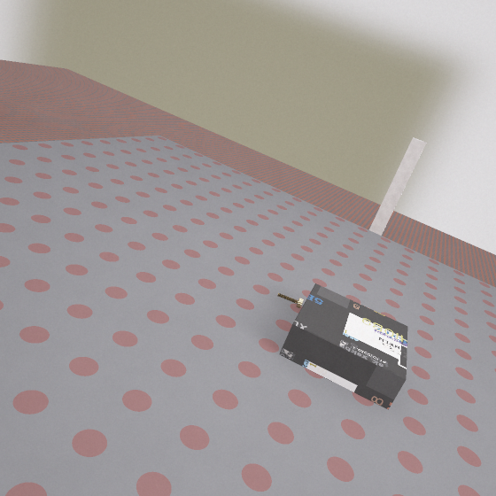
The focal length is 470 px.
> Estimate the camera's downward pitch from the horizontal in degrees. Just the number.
22
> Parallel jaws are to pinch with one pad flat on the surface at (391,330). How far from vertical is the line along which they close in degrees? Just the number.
0
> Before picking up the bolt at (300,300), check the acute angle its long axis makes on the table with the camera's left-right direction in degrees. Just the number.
11
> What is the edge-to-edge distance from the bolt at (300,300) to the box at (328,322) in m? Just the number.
0.004
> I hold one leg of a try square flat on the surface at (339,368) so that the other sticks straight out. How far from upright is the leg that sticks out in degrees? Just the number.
90
